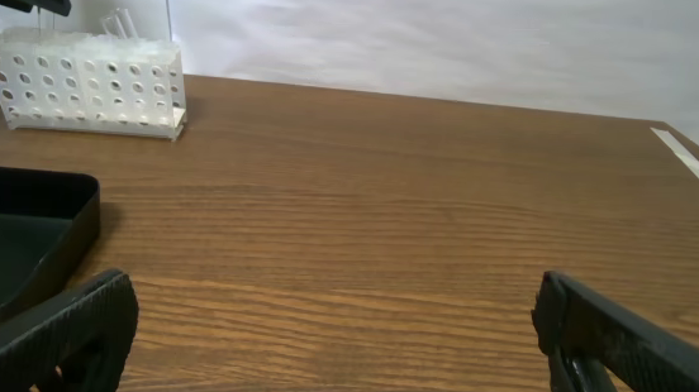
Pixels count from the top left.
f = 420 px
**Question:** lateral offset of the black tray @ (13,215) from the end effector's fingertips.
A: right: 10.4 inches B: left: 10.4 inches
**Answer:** B

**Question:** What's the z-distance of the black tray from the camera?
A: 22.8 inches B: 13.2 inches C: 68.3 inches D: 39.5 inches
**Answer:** B

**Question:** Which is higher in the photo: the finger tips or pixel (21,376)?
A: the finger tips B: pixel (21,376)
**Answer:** A

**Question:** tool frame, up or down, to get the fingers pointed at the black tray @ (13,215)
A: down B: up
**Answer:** A

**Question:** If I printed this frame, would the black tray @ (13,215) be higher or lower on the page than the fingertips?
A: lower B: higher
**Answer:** B

